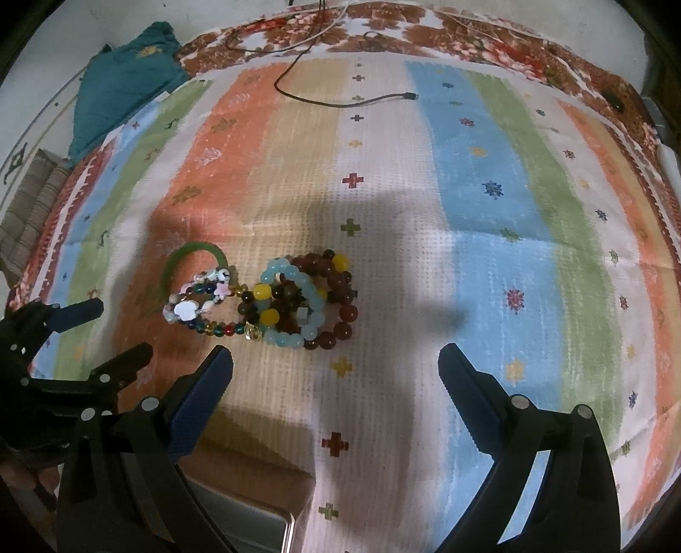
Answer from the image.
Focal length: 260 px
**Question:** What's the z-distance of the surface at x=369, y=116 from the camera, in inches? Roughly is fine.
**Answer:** 11 inches.

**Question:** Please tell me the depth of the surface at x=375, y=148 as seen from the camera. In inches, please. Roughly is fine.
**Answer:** 10 inches.

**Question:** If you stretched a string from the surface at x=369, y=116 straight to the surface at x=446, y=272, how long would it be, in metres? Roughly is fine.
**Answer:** 0.22 metres.

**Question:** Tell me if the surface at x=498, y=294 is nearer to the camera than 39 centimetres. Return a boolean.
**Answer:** True

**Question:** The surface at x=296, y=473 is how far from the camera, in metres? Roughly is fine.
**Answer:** 0.15 metres.

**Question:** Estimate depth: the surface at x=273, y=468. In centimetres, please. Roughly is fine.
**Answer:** 15 centimetres.

